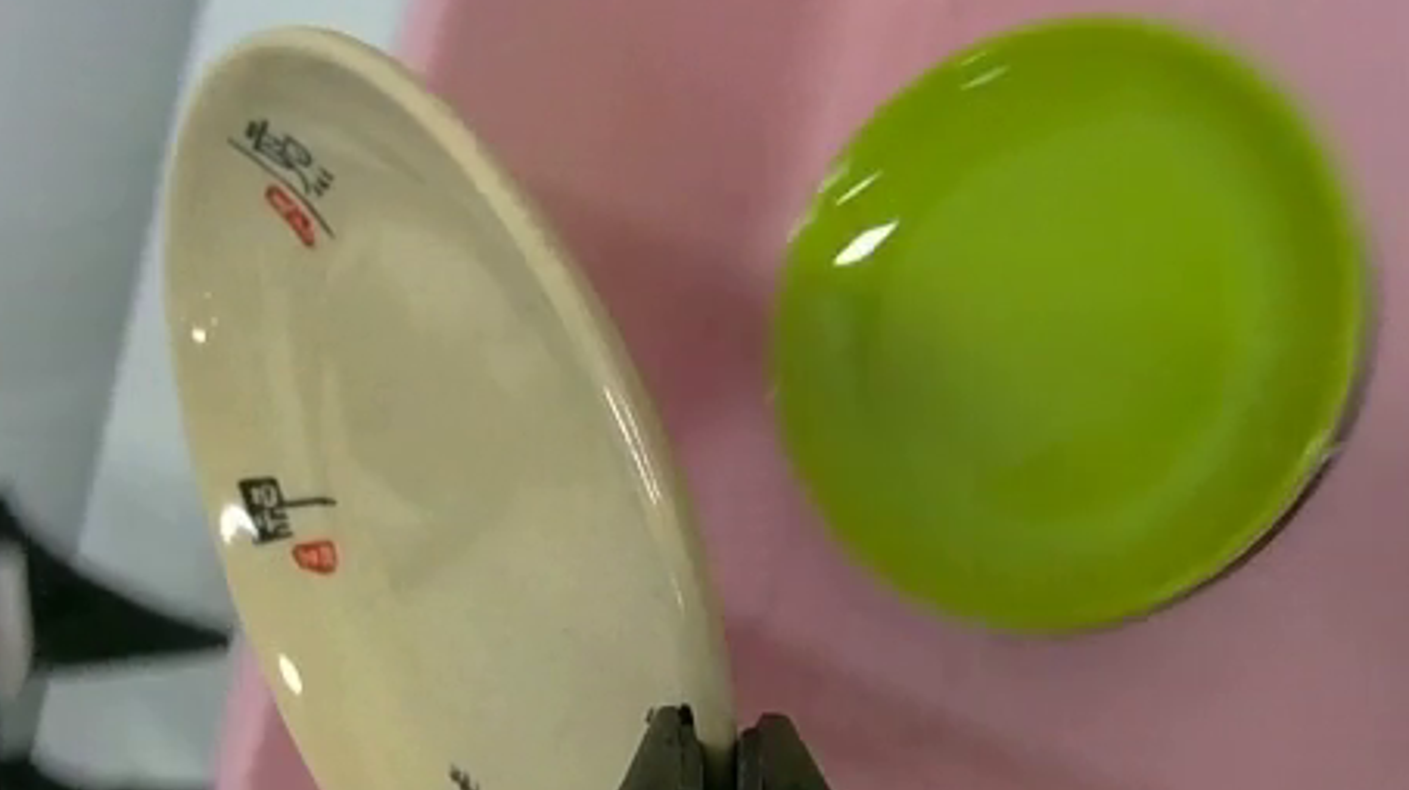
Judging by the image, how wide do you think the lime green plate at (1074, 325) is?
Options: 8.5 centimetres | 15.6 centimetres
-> 15.6 centimetres
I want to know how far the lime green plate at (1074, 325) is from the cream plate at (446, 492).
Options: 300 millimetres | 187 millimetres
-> 187 millimetres
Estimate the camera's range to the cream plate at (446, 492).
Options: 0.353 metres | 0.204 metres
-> 0.204 metres
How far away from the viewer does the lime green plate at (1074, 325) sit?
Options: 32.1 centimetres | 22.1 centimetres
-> 32.1 centimetres
